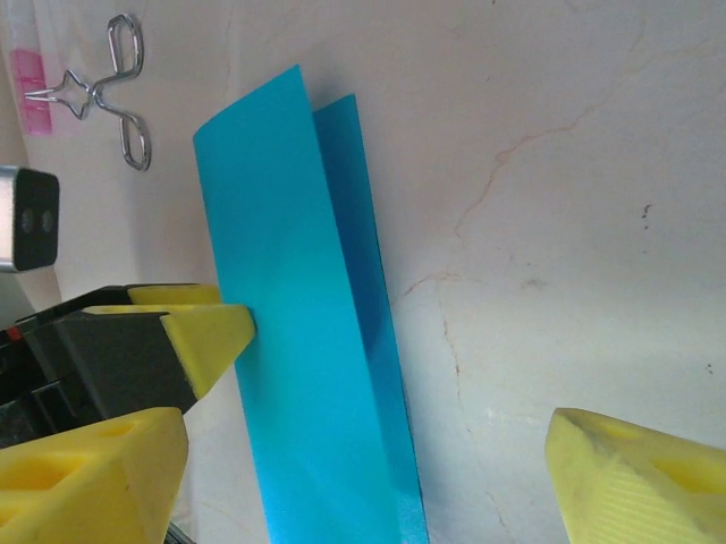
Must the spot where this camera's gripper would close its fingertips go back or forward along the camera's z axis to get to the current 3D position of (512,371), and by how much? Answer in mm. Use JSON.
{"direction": "forward", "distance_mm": 53}

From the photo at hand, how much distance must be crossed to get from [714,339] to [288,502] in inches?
6.99

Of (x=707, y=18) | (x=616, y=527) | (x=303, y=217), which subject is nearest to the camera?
(x=616, y=527)

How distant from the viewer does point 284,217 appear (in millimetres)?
179

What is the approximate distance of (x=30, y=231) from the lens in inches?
7.39

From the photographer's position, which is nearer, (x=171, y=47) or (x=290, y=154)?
(x=290, y=154)

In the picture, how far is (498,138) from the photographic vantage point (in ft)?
0.44

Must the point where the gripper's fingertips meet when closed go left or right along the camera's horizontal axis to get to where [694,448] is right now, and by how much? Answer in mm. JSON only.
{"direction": "right", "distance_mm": 53}

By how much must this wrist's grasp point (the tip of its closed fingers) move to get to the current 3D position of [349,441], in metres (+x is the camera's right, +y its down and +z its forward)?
(-0.006, 0.033, 0.081)

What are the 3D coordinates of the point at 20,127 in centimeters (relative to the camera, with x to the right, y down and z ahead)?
(-47.8, -20.3, 62.0)

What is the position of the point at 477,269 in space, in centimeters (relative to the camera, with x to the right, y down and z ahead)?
(3.9, -0.1, 14.9)

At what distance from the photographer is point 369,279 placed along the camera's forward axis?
0.601ft

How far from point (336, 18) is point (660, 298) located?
14.9 cm

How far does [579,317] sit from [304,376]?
0.11 m

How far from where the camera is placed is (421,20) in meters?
0.15

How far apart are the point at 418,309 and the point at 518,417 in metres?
0.05

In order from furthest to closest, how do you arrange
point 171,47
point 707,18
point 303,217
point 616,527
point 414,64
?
point 171,47 → point 303,217 → point 414,64 → point 707,18 → point 616,527

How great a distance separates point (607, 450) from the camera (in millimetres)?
73

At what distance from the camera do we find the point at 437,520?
0.18 m

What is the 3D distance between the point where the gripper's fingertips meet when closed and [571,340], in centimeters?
7.3

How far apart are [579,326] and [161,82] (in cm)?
28.8

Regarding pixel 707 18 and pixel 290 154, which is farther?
pixel 290 154

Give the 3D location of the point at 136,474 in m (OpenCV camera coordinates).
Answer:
(-0.039, 0.035, 0.076)

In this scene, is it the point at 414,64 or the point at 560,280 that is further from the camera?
the point at 414,64

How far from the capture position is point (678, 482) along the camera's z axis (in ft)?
0.24

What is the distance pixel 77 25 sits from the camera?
1.254ft

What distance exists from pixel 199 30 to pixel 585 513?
27.7cm
